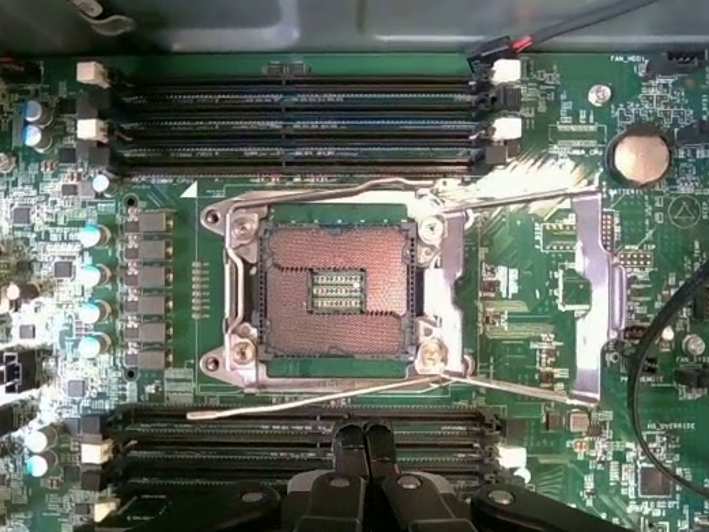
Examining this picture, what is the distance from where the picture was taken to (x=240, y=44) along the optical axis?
0.203m

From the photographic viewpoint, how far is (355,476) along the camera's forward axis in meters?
0.110

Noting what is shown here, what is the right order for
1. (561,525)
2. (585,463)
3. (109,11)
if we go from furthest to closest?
(585,463) → (109,11) → (561,525)

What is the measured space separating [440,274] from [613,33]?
104 millimetres

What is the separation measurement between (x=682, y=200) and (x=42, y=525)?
27.6 cm

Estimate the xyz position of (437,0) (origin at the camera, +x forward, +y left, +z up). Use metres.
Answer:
(0.173, -0.026, 0.084)

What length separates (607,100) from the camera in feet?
0.681

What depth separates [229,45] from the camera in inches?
8.01

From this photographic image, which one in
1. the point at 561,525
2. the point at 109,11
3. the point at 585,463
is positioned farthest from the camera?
the point at 585,463

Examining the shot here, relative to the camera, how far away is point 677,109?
209mm

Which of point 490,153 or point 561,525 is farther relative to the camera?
point 490,153

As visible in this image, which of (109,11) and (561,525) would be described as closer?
(561,525)

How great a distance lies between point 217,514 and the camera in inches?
3.53

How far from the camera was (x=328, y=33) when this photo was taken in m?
0.195

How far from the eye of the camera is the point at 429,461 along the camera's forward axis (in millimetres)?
198

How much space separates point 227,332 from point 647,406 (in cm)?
16.0

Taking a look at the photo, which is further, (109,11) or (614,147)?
(614,147)

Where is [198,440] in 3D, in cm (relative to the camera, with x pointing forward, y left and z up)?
(19.6, 5.9, -6.5)

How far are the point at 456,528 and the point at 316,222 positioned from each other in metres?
0.135

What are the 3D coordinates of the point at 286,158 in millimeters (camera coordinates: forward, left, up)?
(199, 25, 40)

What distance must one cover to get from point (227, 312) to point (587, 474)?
0.488 ft

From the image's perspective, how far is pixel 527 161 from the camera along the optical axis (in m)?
0.206

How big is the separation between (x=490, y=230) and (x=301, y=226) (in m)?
0.071
